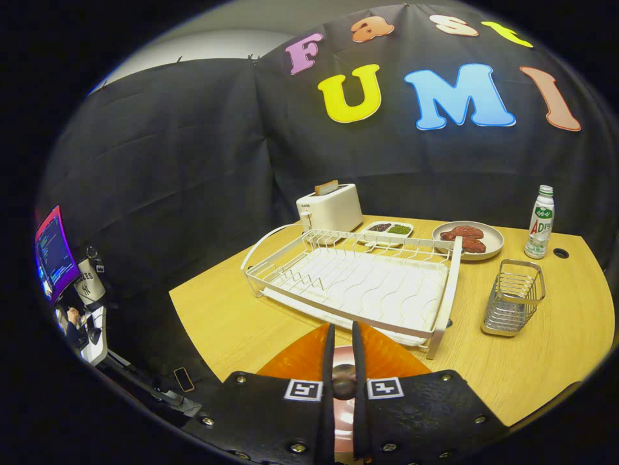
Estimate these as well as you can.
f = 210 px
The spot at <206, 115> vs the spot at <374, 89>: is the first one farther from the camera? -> Yes
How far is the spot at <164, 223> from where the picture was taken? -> 79.0 centimetres
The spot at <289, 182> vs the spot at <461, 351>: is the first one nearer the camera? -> No
